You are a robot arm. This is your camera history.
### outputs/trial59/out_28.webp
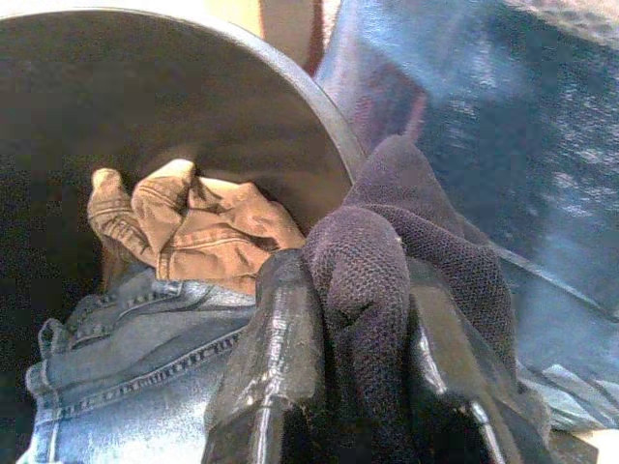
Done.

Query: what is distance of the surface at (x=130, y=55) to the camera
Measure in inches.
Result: 8.0 inches
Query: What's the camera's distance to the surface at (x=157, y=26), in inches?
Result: 7.0 inches
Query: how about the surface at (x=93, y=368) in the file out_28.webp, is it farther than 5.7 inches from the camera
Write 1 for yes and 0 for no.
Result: 1
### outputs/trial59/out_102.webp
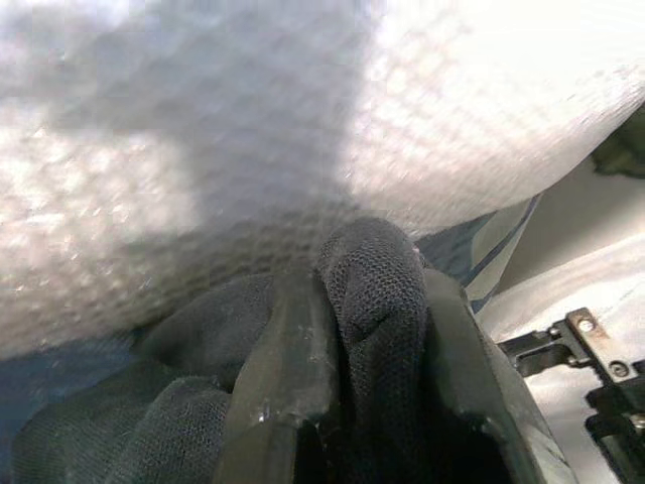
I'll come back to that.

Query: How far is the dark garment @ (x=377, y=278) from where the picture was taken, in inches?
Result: 2.6 inches
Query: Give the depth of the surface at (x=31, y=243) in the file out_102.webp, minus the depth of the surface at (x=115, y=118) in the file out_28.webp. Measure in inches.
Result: -6.4 inches
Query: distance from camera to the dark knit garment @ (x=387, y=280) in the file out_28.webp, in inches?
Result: 2.6 inches
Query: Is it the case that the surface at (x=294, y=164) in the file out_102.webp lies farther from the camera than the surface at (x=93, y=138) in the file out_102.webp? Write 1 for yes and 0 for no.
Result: 1
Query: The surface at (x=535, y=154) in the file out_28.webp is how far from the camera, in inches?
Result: 10.3 inches
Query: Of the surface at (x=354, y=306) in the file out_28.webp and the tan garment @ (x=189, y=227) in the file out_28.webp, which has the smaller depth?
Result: the surface at (x=354, y=306) in the file out_28.webp
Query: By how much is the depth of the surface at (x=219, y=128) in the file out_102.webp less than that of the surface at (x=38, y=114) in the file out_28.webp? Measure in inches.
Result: 5.6 inches
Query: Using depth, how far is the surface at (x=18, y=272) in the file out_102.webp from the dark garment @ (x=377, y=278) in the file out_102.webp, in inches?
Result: 3.6 inches
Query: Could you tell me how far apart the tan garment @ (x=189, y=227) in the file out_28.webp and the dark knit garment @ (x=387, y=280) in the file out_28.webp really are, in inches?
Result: 10.3 inches
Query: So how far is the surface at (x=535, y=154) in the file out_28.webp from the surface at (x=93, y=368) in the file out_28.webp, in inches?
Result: 13.3 inches
